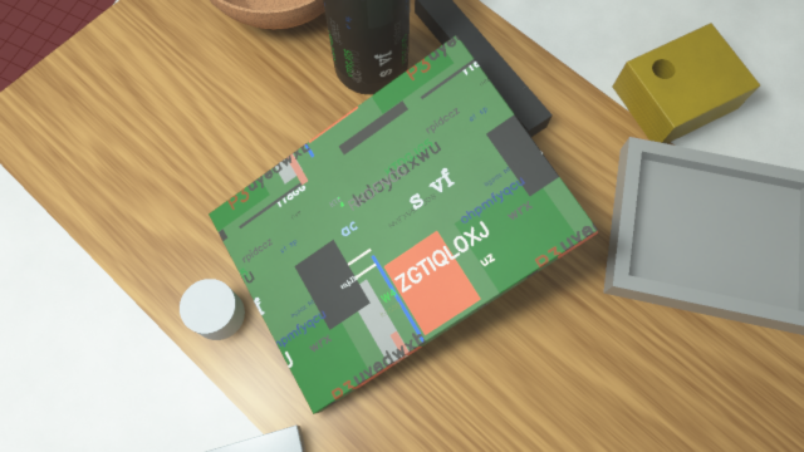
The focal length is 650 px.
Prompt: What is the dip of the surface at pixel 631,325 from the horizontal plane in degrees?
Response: 0°

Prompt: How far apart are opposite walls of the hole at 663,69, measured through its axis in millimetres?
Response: 15 millimetres

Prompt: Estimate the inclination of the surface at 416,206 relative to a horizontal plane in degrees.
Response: 19°

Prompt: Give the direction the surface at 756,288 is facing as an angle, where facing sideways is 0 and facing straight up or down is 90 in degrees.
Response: 90°

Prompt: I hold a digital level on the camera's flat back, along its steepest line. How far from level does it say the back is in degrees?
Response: 19°

